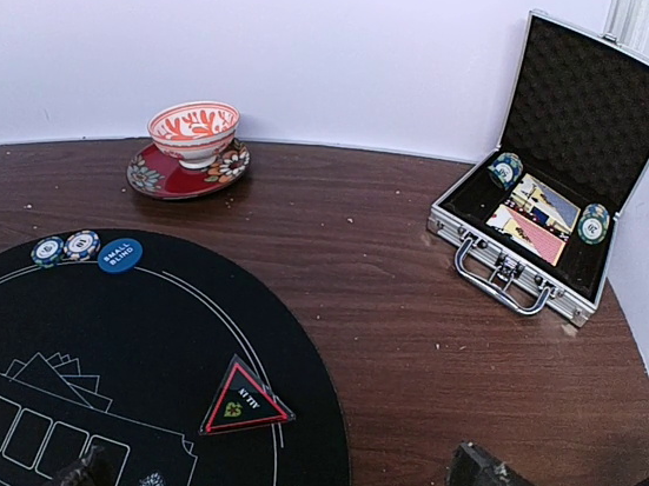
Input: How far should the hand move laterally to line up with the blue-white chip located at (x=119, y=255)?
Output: Looks like 16 cm to the left.
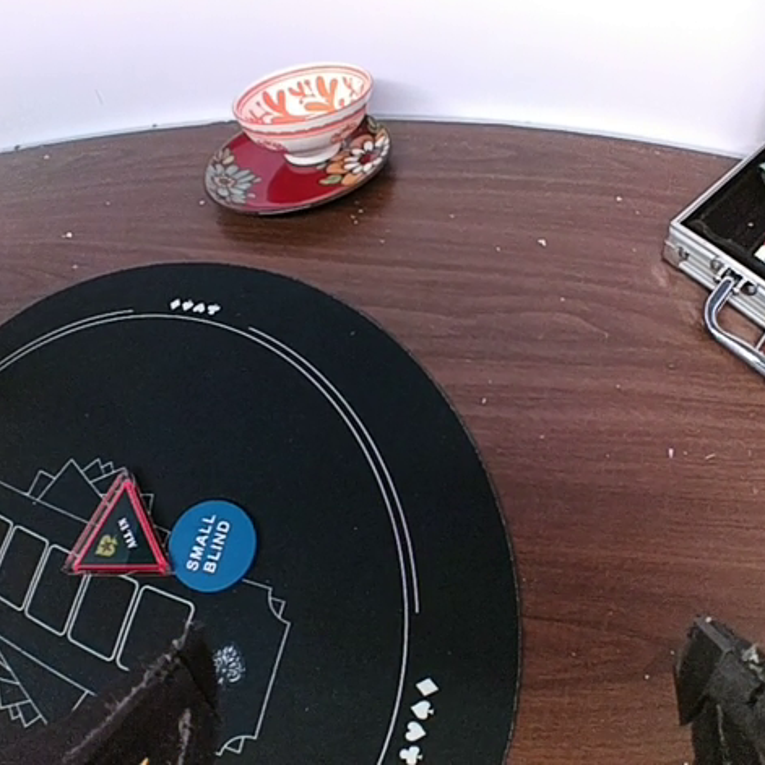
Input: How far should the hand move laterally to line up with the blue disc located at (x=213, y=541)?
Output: Looks like 12 cm to the left.
